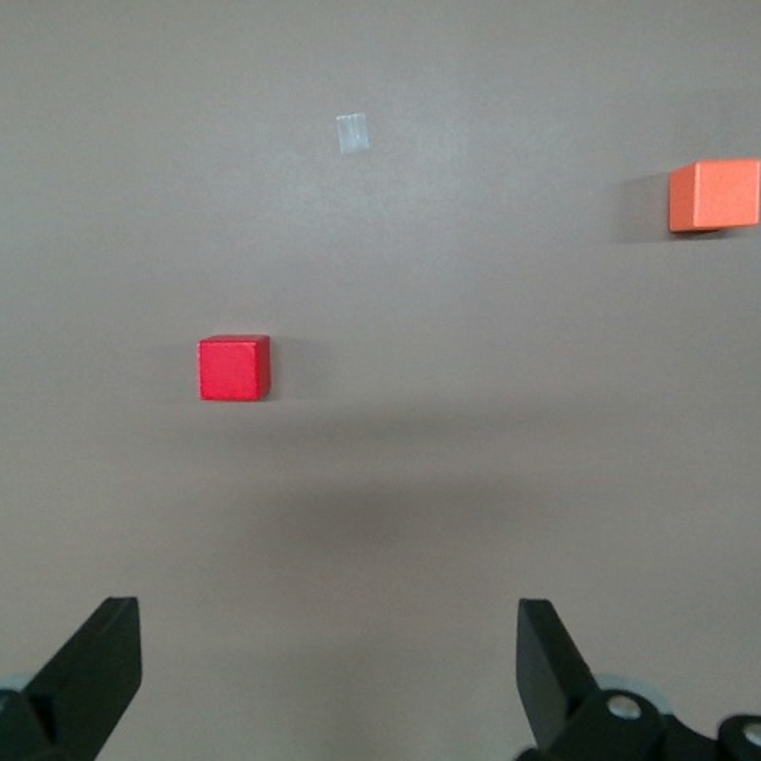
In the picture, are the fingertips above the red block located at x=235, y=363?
No.
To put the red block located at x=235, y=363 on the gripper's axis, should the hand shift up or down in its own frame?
You'd move up.
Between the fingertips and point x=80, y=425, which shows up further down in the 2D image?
The fingertips are further down in the 2D image.
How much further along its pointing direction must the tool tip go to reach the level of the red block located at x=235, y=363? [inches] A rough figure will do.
Estimated 14 inches.
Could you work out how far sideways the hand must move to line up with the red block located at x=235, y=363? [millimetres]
98 millimetres left, more or less.
